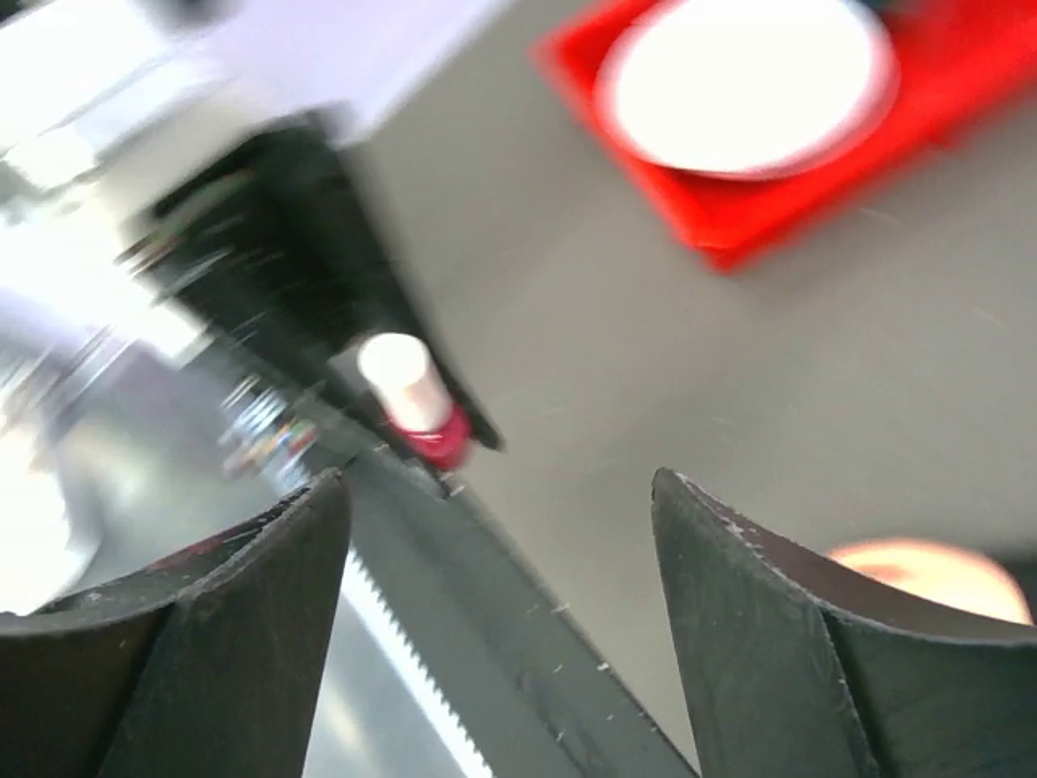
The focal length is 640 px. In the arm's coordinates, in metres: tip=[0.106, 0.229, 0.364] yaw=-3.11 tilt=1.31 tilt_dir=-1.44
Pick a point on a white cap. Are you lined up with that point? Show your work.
White cap: at (394, 360)
Going straight down, the gripper lands at: (668, 613)
Gap right in the image ≈ -0.032 m
Gap up in the image ≈ 0.037 m
Image right, in the arm's axes = (cos(yaw), sin(yaw)) = (cos(-3.11), sin(-3.11)) = (-1.000, -0.032)
Image up, in the arm's axes = (-sin(yaw), cos(yaw)) = (0.032, -1.000)
Move = gap right · image right + gap up · image up = -0.032 · (-1.000, -0.032) + 0.037 · (0.032, -1.000) = (0.033, -0.036) m
Goal = tip + move = (0.106, 0.229) + (0.033, -0.036) = (0.139, 0.193) m
Distance to move = √(0.033² + (-0.036)²) = 0.049 m
Lined up (within 0.02 m)? 0.049 ≥ 0.02, so no
